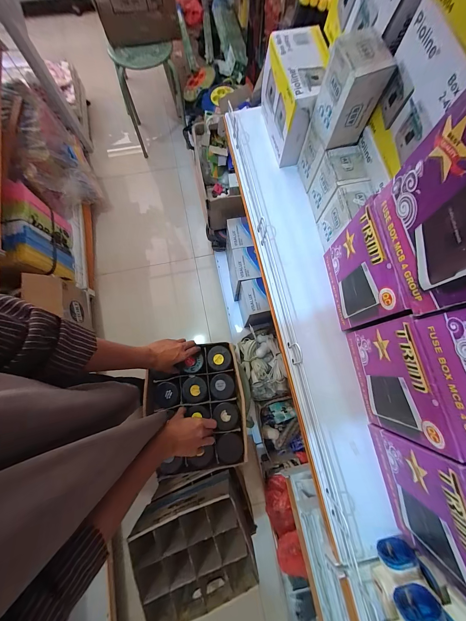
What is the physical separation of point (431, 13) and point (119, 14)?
1.479 m

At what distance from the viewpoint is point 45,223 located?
105.2 cm

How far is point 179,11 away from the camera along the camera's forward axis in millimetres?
1596

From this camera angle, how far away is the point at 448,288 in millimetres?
214

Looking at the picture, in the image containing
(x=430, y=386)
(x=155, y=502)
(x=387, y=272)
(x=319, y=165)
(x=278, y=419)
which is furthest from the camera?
(x=278, y=419)

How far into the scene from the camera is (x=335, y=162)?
1.341 ft

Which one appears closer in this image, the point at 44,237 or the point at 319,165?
the point at 319,165

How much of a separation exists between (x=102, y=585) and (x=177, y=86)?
2680 millimetres

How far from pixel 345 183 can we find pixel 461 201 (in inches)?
9.68

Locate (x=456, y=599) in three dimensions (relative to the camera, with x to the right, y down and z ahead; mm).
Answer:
(268, 348, 289)

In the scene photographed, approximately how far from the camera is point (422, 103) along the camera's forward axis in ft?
0.937

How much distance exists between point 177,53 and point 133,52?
2.453 feet

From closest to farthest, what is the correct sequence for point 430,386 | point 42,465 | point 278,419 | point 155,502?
point 42,465 < point 430,386 < point 155,502 < point 278,419

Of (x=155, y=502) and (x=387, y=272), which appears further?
(x=155, y=502)

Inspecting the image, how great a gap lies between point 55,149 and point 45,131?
0.072 meters

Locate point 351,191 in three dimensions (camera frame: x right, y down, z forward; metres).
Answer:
(0.193, -0.194, 0.390)

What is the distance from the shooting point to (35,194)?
1.093 metres

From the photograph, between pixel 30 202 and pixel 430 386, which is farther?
pixel 30 202

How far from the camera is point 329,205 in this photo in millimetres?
434

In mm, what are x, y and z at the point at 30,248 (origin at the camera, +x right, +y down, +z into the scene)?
(-786, -241, 933)

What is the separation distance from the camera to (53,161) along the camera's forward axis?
1122mm

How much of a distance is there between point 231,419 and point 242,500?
1.379ft

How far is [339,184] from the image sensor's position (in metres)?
0.397
